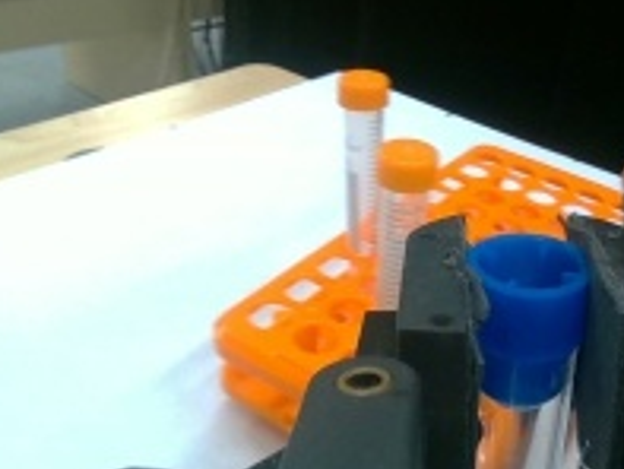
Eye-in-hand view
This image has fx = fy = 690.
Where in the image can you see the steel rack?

steel rack not visible

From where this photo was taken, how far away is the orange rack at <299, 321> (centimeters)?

28.2

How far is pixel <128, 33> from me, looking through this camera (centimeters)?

186.2

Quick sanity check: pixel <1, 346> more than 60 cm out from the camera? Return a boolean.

false

